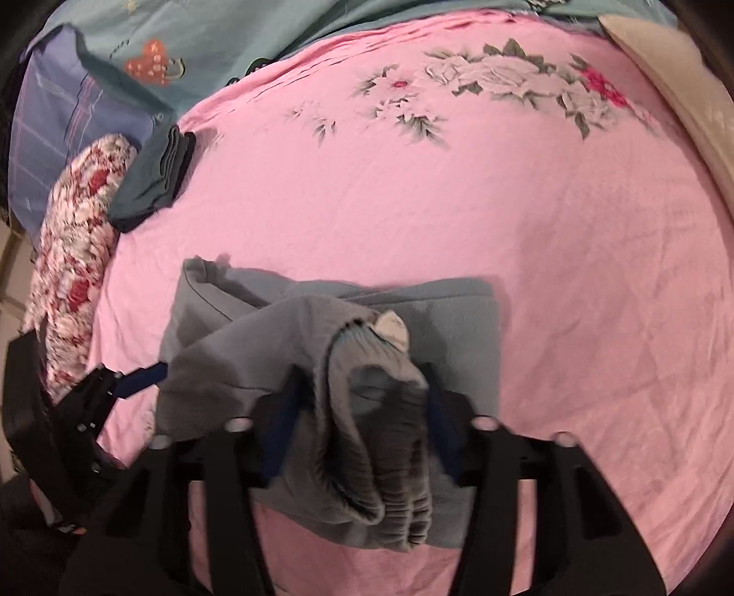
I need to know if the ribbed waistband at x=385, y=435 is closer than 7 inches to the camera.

yes

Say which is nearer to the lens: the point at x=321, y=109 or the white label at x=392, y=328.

the white label at x=392, y=328

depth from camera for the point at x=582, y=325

11.8 centimeters

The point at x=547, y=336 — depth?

12.5 centimeters

